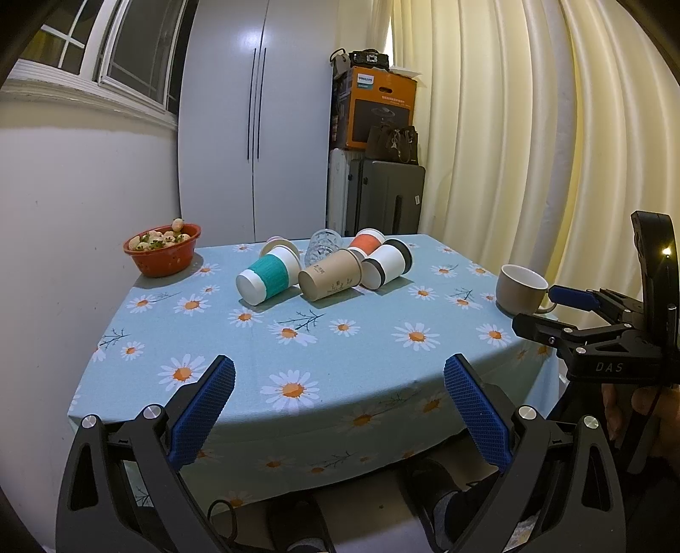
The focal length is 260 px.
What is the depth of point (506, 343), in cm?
33.2
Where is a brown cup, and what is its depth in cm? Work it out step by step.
Position in the image: (338, 271)
Edges: (299, 285), (360, 263)
Apparent size = sqrt((360 - 299)^2 + (285 - 263)^2) = 65 px
Physical size: about 10.4 cm
Depth = focal length * physical size / apparent size = 260 * 10.4 / 65 = 41.6 cm
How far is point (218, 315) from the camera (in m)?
0.360
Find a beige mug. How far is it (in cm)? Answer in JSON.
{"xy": [520, 289], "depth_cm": 36.6}
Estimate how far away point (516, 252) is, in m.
0.892
